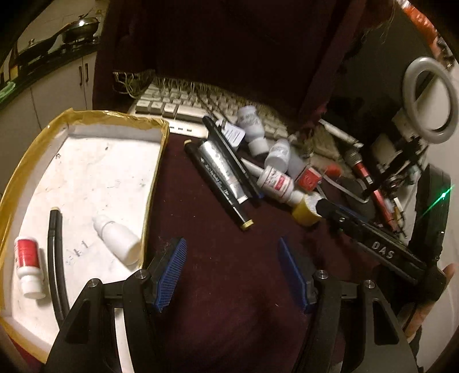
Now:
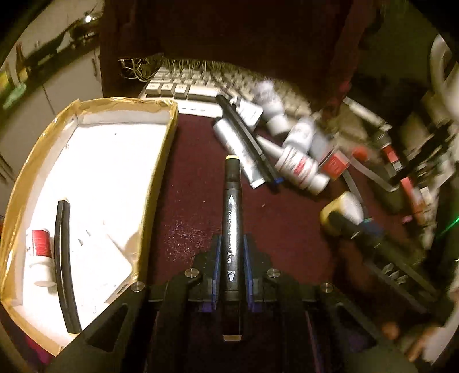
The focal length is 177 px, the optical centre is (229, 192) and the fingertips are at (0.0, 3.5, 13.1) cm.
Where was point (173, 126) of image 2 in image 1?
[165, 145]
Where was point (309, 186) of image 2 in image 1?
[288, 200]
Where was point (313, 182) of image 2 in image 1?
[292, 196]
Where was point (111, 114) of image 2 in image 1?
[103, 128]
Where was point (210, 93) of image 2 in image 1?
[197, 114]
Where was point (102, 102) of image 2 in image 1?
[96, 114]
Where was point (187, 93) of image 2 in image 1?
[175, 112]
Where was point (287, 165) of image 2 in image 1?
[269, 182]
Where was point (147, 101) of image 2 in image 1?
[139, 118]
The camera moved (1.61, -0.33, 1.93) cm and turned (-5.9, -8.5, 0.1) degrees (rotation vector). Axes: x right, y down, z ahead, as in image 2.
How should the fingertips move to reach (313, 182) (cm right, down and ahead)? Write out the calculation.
Same point in image 1: (292, 196)
Lens distortion: too large to triangulate
Depth by eye ≈ 20.0 cm
Right of the camera ≈ 10.4 cm
Down from the camera ≈ -1.1 cm
From the fingertips = (right, down, depth) - fingertips = (10.4, -1.1, 20.0) - (0.0, 3.5, 13.1) = (10.4, -4.6, 6.9) cm
Between the fingers? no
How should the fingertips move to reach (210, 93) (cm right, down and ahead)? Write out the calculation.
Same point in image 1: (197, 114)
Lens distortion: too large to triangulate
Depth by eye ≈ 25.9 cm
Right of the camera ≈ -3.2 cm
Down from the camera ≈ -16.3 cm
From the fingertips = (right, down, depth) - fingertips = (-3.2, -16.3, 25.9) - (0.0, 3.5, 13.1) = (-3.2, -19.8, 12.8) cm
Between the fingers? no
